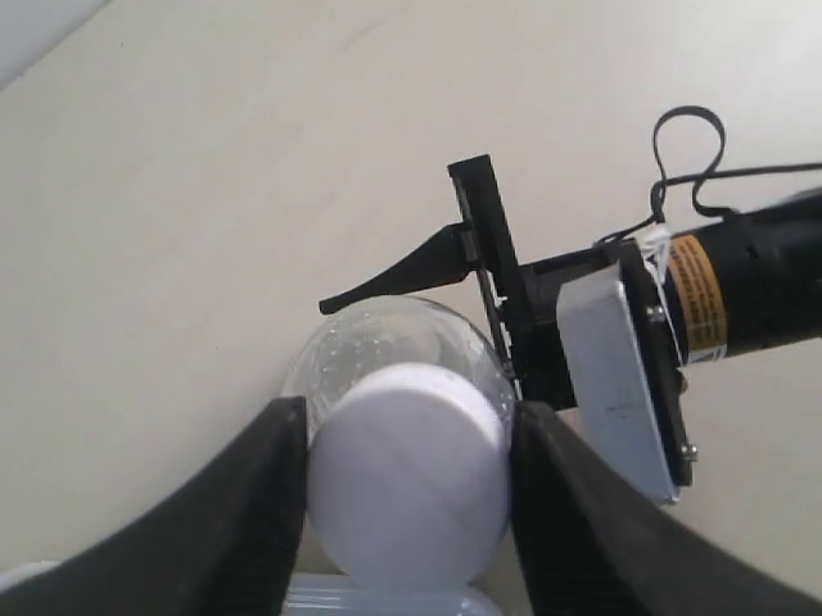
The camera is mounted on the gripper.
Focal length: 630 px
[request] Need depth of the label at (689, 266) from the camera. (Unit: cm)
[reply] Roughly 25 cm.
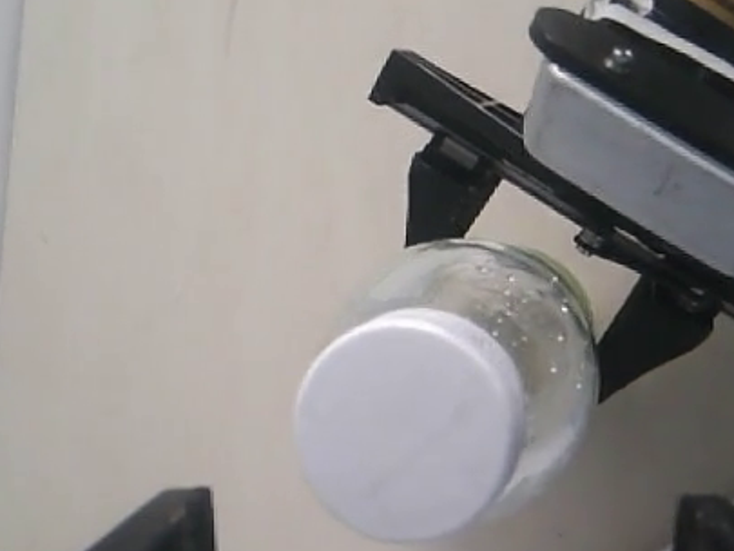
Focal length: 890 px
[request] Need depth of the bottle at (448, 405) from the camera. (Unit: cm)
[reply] Roughly 14 cm.
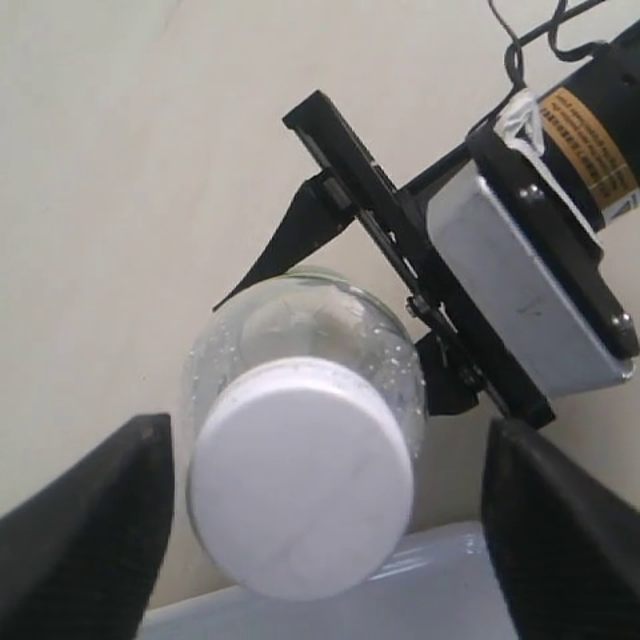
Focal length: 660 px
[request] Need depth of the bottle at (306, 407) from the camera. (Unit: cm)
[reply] Roughly 11 cm.
